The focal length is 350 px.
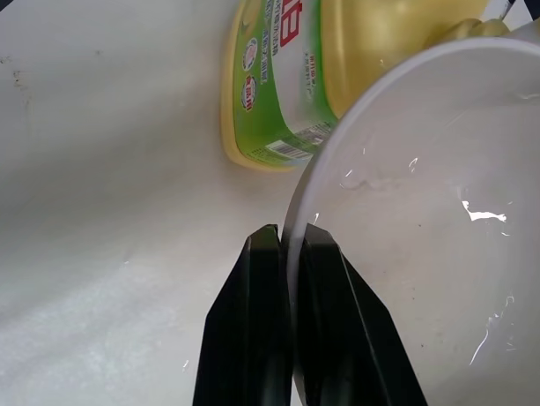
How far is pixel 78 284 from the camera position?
0.197 metres

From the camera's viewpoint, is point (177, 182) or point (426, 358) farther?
point (177, 182)

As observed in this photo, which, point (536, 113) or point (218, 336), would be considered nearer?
point (218, 336)

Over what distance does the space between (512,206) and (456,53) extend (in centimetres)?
8.6

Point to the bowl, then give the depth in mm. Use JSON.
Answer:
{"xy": [432, 222], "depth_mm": 135}

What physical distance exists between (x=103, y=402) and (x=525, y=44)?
24.9 centimetres

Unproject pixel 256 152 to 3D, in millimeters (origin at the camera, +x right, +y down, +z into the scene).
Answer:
(-7, -29, 198)

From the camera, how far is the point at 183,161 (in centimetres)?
22.2

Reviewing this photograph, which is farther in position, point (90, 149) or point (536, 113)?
point (90, 149)

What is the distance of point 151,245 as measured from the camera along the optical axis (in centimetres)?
21.4

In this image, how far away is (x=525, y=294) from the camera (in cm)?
14.1

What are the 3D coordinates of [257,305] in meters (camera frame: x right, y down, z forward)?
(-0.002, 0.019, 0.063)

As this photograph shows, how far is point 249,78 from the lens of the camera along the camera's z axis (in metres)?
0.190

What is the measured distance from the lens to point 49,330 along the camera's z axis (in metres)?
0.188

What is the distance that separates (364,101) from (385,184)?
55 mm

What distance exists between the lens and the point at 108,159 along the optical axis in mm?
202

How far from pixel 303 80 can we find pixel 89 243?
5.91 inches

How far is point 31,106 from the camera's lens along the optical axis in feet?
0.599
